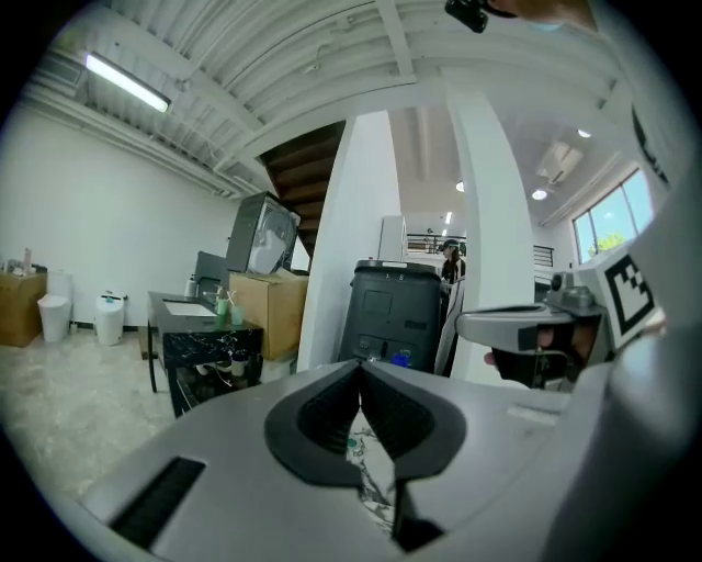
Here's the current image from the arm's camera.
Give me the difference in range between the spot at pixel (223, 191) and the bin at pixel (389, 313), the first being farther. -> About 146.3 cm
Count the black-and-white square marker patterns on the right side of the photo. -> Just one
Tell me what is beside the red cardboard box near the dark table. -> The cardboard box is brown, not red; a dark table is beside it.
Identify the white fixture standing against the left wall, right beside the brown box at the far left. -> It is a white toilet.
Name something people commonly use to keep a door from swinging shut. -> A doorstop
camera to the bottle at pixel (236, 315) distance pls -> About 78.8 cm
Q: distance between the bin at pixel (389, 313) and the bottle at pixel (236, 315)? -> About 84.3 cm
